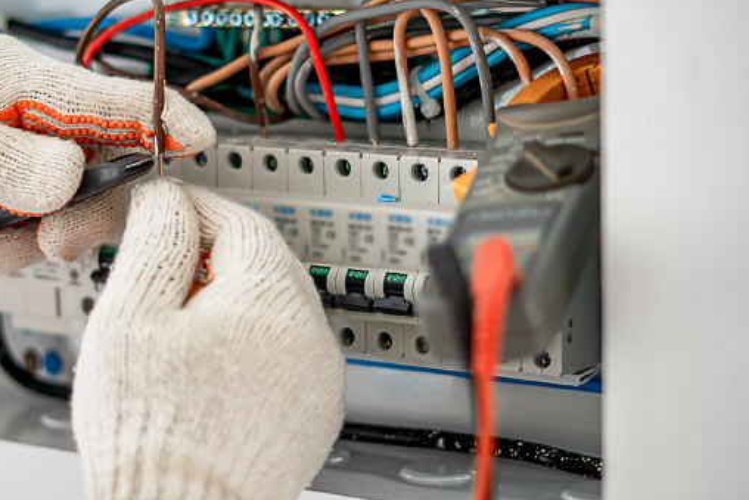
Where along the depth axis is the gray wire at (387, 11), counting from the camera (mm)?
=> ~719 mm.
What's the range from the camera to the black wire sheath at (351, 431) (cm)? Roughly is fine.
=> ~79 cm.
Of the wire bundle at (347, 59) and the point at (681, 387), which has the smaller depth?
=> The point at (681, 387).
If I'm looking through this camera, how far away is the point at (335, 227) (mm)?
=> ~733 mm.
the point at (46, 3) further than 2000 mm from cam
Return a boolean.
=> False
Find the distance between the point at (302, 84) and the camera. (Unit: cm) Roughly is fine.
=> ~76 cm.
